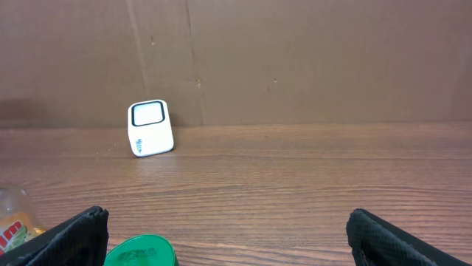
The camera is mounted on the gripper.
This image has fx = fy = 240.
To stretch a string straight from the camera to one object, which needs the shorter string, the bottle at (15, 225) or the scanner?
Answer:
the bottle
Which edge of the image, right or left, should be trimmed inward to remove the green lid while keeping the bottle at (15, 225)?
Answer:
right
If my eyes are on the bottle at (15, 225) and I'm where the camera is, should I glance left or right to spot the green lid?
Answer:
right
If this image were displayed mirrored, would the scanner show up on the right or left half?
Answer:
right
Sweeping your eyes across from the left edge, would the scanner be seen after or before the midpoint?
Answer:
before
